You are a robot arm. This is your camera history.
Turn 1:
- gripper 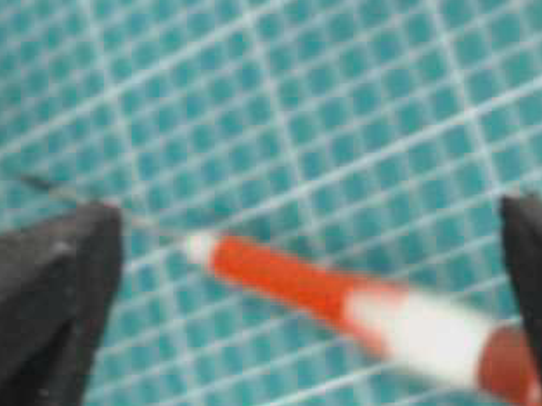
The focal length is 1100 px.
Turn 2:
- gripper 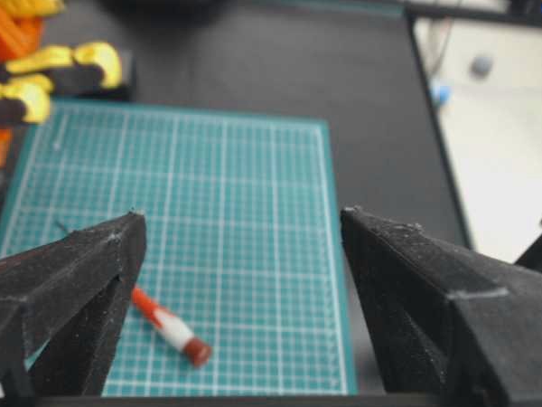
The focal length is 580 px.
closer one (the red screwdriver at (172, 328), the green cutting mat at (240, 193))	The red screwdriver
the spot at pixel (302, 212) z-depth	54.7 cm
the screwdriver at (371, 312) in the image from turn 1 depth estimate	26.8 cm
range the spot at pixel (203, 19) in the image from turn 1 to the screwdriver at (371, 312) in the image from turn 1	10.1 cm
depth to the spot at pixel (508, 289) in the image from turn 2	9.9 cm
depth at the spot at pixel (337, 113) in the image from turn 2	64.9 cm
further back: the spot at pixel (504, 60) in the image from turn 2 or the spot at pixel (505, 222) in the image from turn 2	The spot at pixel (504, 60) in the image from turn 2
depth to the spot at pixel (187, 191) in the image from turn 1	31.3 cm
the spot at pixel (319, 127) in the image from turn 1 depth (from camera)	29.1 cm
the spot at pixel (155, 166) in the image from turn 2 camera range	55.5 cm
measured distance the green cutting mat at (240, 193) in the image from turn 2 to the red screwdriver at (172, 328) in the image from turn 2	16.1 cm
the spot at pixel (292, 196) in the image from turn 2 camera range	55.9 cm
